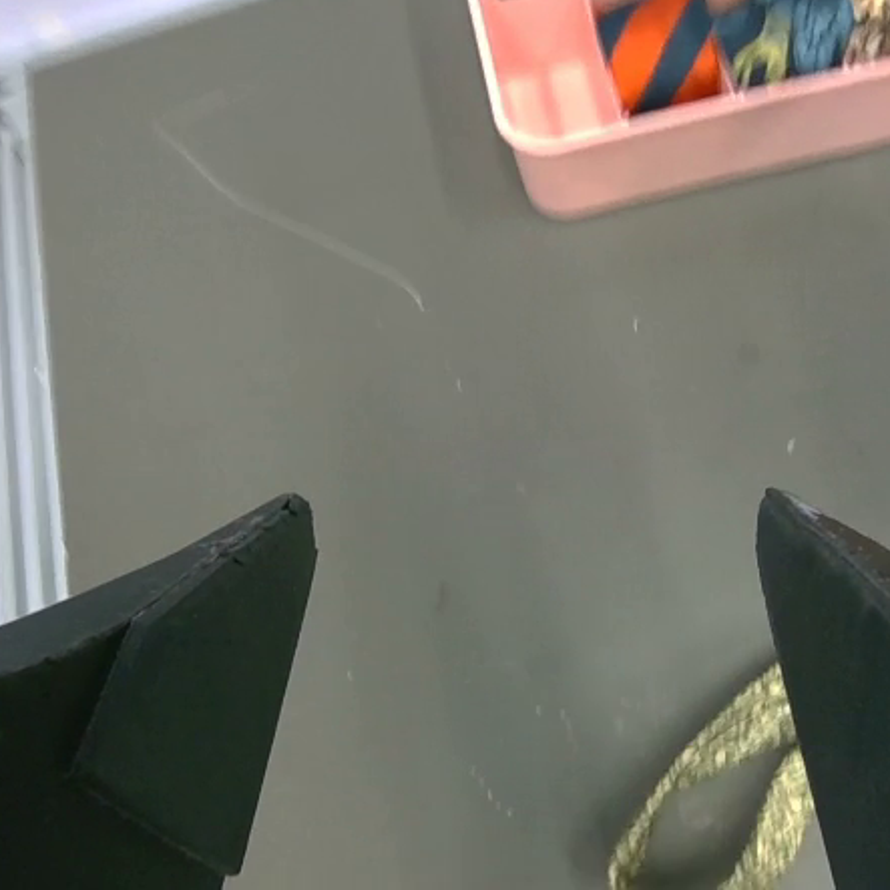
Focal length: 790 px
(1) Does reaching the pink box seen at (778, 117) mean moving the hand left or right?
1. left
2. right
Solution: 2
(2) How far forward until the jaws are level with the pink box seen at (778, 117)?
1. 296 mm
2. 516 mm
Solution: 1
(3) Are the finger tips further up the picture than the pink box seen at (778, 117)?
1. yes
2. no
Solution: 2
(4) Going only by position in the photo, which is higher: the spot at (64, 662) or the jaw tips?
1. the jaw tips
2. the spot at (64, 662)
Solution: 1
